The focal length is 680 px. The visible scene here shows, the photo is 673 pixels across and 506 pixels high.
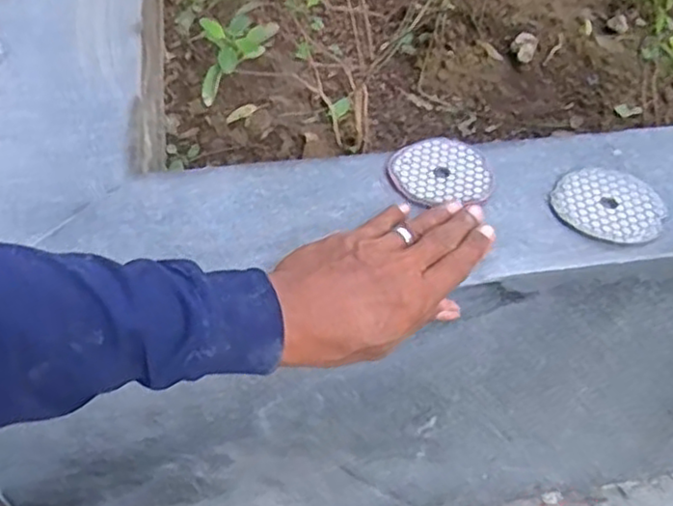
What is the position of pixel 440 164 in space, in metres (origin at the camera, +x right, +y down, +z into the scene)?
(0.085, -0.072, 0.558)

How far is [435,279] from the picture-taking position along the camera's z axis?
0.46 metres

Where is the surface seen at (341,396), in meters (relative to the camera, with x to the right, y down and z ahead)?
(0.004, 0.116, 0.555)

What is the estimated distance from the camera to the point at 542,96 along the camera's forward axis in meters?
0.81

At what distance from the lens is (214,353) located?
0.38 meters

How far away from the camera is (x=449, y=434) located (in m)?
0.64

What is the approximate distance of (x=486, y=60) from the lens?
2.706ft

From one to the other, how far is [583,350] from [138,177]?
1.283ft

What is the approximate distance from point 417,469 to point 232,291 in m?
0.37

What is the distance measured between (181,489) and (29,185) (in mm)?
298

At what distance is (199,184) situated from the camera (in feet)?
1.77

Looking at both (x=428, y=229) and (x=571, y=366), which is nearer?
(x=428, y=229)

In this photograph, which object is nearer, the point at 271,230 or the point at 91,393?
the point at 91,393

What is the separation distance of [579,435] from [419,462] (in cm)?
16.7

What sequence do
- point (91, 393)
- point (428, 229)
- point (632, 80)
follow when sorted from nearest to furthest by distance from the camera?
point (91, 393)
point (428, 229)
point (632, 80)

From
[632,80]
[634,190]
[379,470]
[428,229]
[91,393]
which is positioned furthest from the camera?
[632,80]

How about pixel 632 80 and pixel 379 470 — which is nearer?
pixel 379 470

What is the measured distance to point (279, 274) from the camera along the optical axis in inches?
17.09

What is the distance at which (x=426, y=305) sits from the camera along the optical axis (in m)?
0.45

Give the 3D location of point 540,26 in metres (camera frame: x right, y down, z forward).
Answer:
(0.265, -0.294, 0.890)

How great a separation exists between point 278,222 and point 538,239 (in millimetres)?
194

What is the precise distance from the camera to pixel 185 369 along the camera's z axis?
0.38 meters

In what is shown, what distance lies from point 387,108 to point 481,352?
1.137 ft
